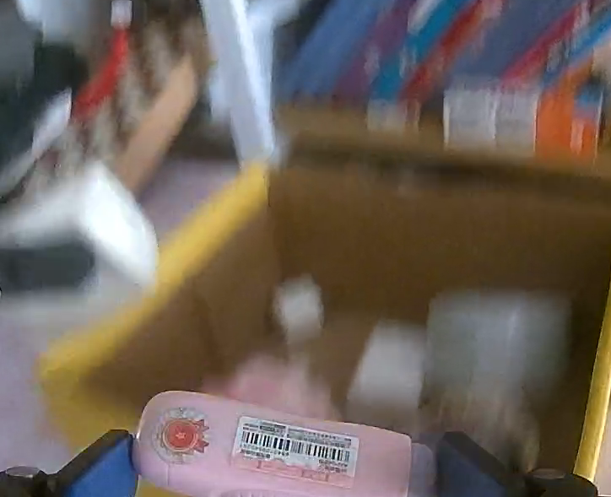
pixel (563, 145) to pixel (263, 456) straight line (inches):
18.7
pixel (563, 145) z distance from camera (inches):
20.2
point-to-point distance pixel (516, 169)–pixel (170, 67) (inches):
14.5
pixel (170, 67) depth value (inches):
25.3
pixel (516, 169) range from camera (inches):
21.4
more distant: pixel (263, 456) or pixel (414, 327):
pixel (414, 327)
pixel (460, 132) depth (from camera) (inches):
22.0
